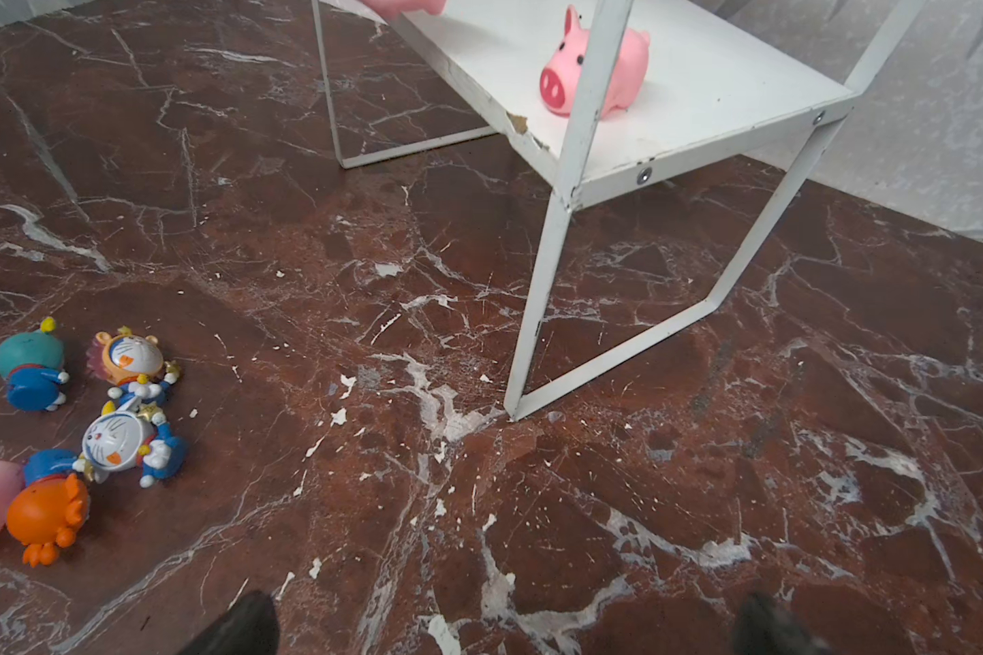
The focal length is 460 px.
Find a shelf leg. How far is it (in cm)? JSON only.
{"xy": [368, 158], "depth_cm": 43.7}
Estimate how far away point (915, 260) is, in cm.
45.1
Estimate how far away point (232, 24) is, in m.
0.573
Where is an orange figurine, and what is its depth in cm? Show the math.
Position in the image: (50, 510)
Edges: (23, 491), (73, 541)
Apparent size = sqrt((73 - 23)**2 + (541 - 491)**2) = 71 px
Actual size ~ 3.2 cm
Distance from the camera = focal length * actual size / apparent size = 460 * 3.2 / 71 = 20.7 cm
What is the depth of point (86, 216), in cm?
35.4
